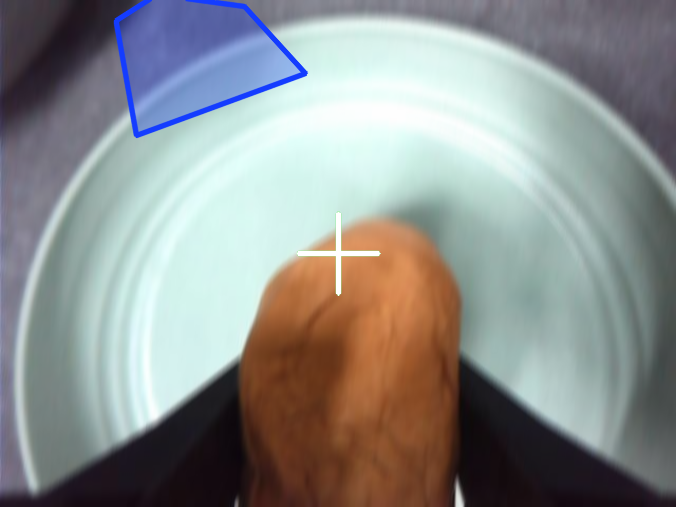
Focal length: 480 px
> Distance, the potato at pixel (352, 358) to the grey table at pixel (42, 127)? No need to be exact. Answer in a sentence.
The potato at pixel (352, 358) and the grey table at pixel (42, 127) are 173 millimetres apart.
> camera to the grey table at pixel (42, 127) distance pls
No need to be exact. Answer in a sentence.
In this image, the depth of the grey table at pixel (42, 127) is roughly 191 millimetres.
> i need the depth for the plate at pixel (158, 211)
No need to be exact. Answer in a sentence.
The plate at pixel (158, 211) appears at a camera distance of 165 millimetres.
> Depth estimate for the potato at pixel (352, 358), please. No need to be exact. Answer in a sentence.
As far as I can tell, the potato at pixel (352, 358) is 91 millimetres from the camera.
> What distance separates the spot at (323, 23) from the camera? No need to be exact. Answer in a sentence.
The camera is separated from the spot at (323, 23) by 140 millimetres.
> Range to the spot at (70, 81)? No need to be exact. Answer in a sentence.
As far as I can tell, the spot at (70, 81) is 190 millimetres from the camera.
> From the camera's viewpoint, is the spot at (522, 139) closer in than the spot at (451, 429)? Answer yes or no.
no
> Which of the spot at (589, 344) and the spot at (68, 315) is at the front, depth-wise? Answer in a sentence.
In the depth comparison of the spot at (589, 344) and the spot at (68, 315), the closer one is the spot at (589, 344).
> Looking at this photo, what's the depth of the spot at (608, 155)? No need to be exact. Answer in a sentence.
The distance from the camera to the spot at (608, 155) is 125 millimetres.
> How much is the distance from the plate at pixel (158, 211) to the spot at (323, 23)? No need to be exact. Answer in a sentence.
A string stretched from the plate at pixel (158, 211) to the spot at (323, 23) would measure 82 millimetres.
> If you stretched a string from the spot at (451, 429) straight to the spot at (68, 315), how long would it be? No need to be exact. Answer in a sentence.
The spot at (451, 429) and the spot at (68, 315) are 132 millimetres apart.
